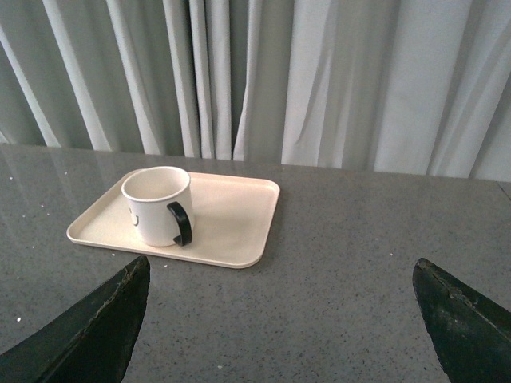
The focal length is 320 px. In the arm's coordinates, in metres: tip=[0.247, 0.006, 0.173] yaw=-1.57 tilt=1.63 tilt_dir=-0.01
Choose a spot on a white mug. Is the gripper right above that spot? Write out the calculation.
White mug: pixel (168, 227)
Going straight down, the gripper lands: below the image
Error right in the image ≈ -0.133 m
Error up in the image ≈ 0.292 m
Image right, in the arm's axes = (cos(yaw), sin(yaw)) = (cos(-1.57), sin(-1.57)) = (0.001, -1.000)
Image up, in the arm's axes = (-sin(yaw), cos(yaw)) = (1.000, 0.001)
Move = error right * image right + error up * image up = -0.133 * (0.001, -1.000) + 0.292 * (1.000, 0.001) = (0.292, 0.133) m
Target = tip + move = (0.247, 0.006) + (0.292, 0.133) = (0.539, 0.139) m
Distance to move = sqrt(0.292^2 + 0.133^2) = 0.321 m
Lined up (within 0.02 m)? 0.321 >= 0.02, so no
